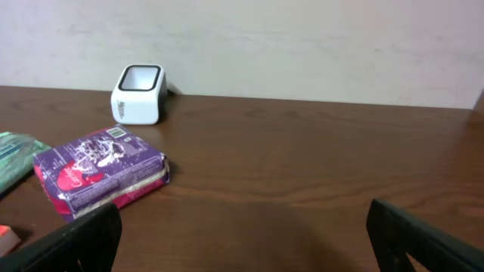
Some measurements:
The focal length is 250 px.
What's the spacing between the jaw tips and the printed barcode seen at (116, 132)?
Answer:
The distance from the fingertips to the printed barcode seen at (116, 132) is 31 cm.
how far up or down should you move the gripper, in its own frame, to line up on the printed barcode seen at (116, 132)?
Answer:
The TCP, moving up or down in gripper coordinates to center on the printed barcode seen at (116, 132), needs to go 7 cm down.
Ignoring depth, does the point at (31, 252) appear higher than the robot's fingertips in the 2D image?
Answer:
No.
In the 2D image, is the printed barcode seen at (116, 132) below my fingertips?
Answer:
No.
